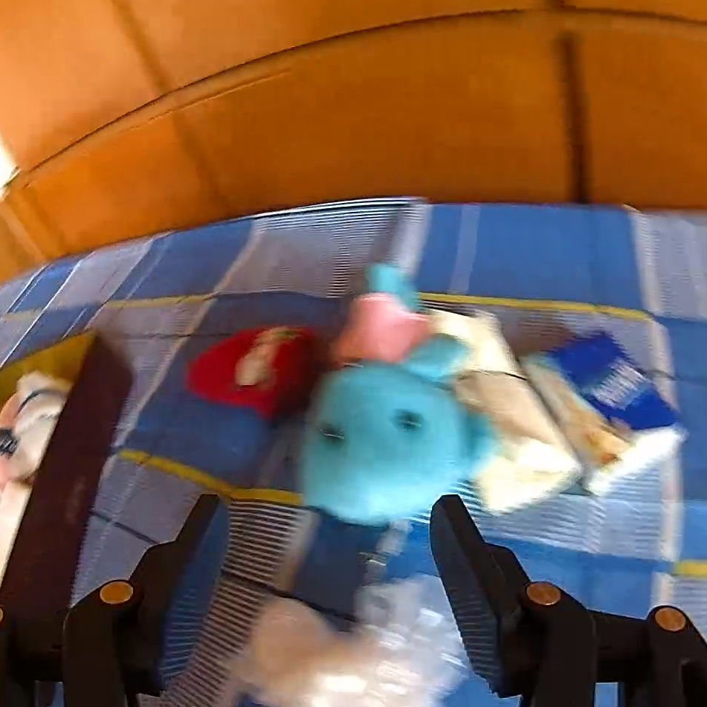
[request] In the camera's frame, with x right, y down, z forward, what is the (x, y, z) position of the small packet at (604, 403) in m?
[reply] (0.127, 0.010, 0.182)
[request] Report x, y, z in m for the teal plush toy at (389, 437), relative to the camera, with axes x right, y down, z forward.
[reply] (0.024, 0.022, 0.174)
